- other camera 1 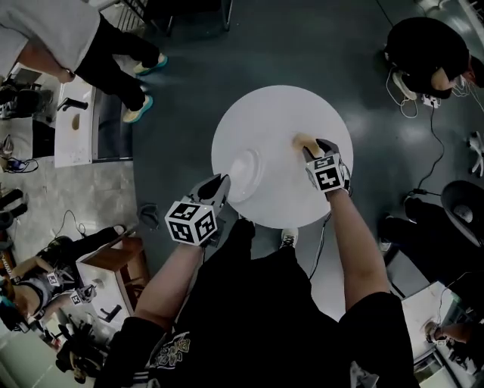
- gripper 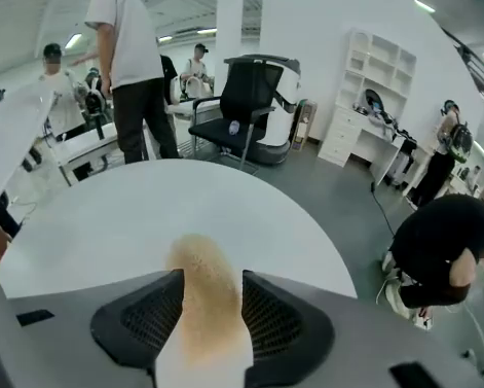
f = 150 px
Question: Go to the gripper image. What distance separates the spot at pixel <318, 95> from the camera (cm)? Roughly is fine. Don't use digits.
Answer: two hundred four centimetres

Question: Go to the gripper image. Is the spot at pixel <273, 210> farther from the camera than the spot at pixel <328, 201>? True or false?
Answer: false

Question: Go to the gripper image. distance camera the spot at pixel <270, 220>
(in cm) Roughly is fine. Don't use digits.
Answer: twenty-two centimetres

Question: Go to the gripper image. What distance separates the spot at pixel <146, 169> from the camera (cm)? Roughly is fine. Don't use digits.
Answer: twenty-six centimetres

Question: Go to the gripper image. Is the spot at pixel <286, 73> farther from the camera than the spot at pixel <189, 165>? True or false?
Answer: true

